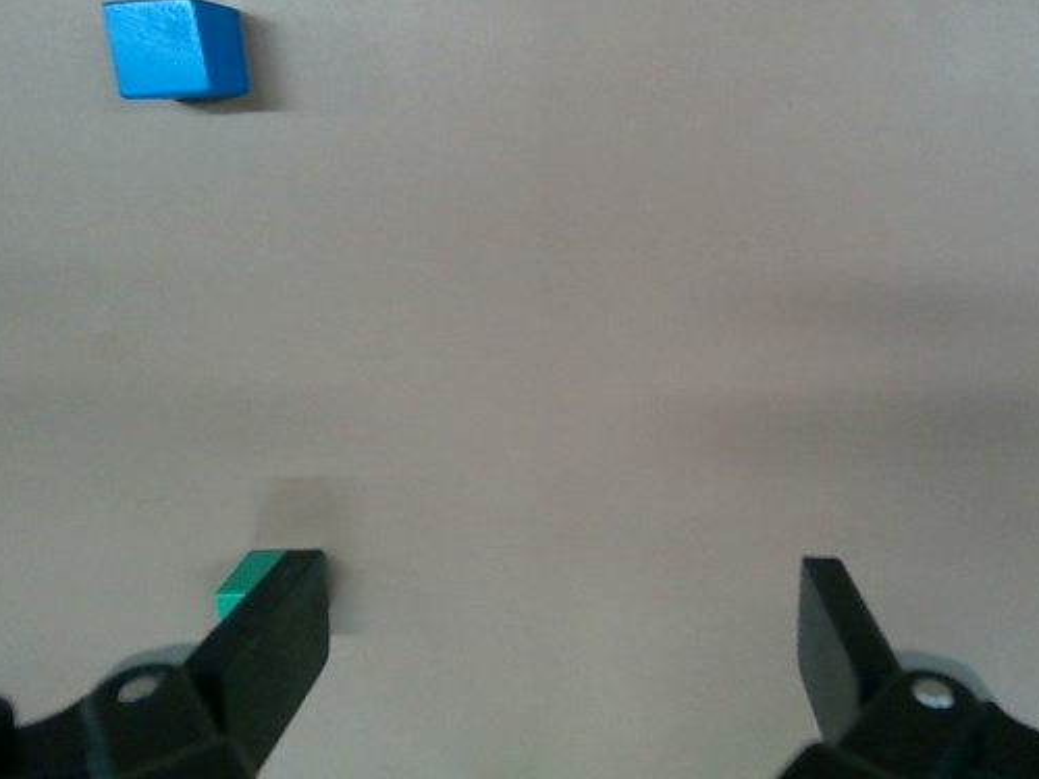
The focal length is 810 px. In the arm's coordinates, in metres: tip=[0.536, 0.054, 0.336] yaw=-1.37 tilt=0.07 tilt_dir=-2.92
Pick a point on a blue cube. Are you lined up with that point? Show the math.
Blue cube: at (177, 50)
Spot straight below the gripper: (600, 278)
Offset right in the picture ≈ -0.219 m
Offset up in the picture ≈ 0.134 m
Picture right, in the arm's axes = (cos(yaw), sin(yaw)) = (cos(-1.37), sin(-1.37)) = (0.199, -0.980)
Picture up, in the arm's axes = (-sin(yaw), cos(yaw)) = (0.980, 0.199)
Move = offset right × picture right + offset up × picture up = -0.219 × (0.199, -0.980) + 0.134 × (0.980, 0.199) = (0.088, 0.241) m
New position = tip + move = (0.536, 0.054) + (0.088, 0.241) = (0.624, 0.295) m
Distance to move = √(0.088² + 0.241²) = 0.257 m
Lined up (within 0.02 m)? 0.257 ≥ 0.02, so no
